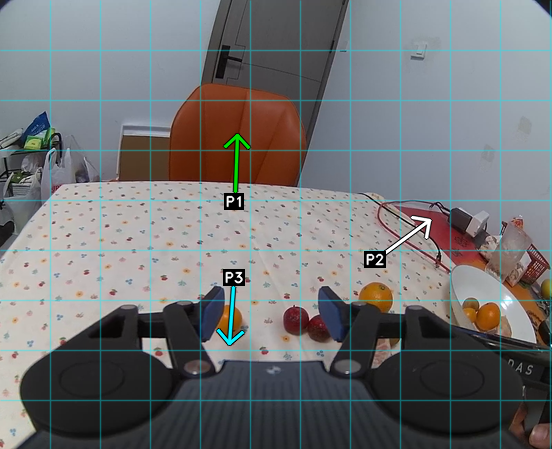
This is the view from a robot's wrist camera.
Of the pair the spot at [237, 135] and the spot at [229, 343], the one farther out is the spot at [237, 135].
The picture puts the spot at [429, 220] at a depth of 58.8 cm.
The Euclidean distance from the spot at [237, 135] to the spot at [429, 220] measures 72.0 cm.
